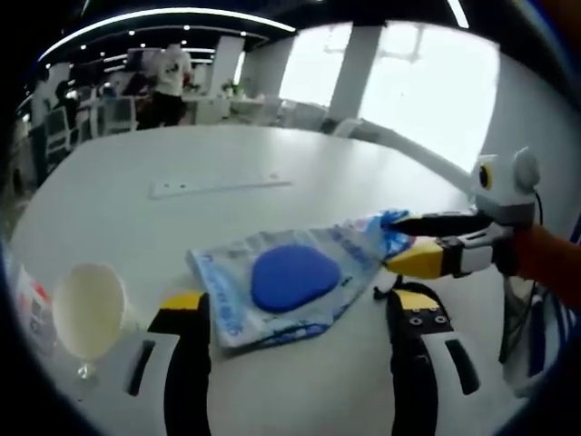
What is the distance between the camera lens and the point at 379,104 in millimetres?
2176

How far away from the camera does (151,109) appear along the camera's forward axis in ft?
4.971

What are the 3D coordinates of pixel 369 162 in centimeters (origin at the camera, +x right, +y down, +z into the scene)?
(32.6, -23.0, 81.6)

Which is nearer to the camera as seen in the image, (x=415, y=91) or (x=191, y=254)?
(x=191, y=254)

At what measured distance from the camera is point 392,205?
1.519ft

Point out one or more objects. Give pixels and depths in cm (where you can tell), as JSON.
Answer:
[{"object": "whitish stemmed glass", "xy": [87, 309]}, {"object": "flat white strip", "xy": [217, 186], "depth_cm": 33.5}, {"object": "white table", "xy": [182, 144], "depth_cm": 48.6}, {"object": "crumpled blue packet", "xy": [388, 217]}]

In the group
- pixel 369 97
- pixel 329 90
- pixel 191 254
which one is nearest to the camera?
pixel 191 254

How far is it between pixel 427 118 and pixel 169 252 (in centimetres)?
253.1

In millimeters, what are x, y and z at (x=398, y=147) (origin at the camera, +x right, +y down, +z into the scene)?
(1256, -819, 2099)

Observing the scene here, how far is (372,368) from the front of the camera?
131 millimetres

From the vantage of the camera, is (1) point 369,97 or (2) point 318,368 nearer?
(2) point 318,368

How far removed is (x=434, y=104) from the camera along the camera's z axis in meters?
1.560

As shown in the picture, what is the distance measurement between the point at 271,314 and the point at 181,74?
254.2 centimetres

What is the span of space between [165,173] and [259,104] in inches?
107.63

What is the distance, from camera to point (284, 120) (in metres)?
2.450

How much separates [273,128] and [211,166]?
24.87 inches

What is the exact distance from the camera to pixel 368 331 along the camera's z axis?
6.61 inches

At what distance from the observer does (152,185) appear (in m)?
0.284
